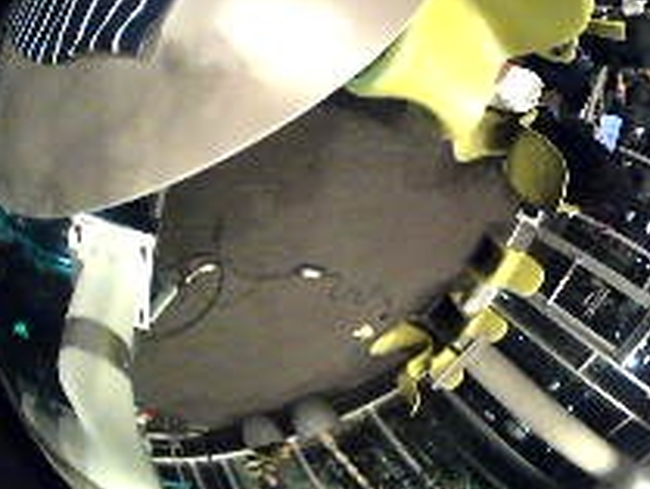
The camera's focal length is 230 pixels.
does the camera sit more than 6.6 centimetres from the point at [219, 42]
Yes
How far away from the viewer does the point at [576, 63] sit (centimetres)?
Approximately 67 centimetres
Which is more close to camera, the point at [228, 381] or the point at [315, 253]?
The point at [315, 253]
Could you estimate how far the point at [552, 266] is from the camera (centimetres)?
Approximately 304 centimetres
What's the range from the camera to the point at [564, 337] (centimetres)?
Approximately 282 centimetres
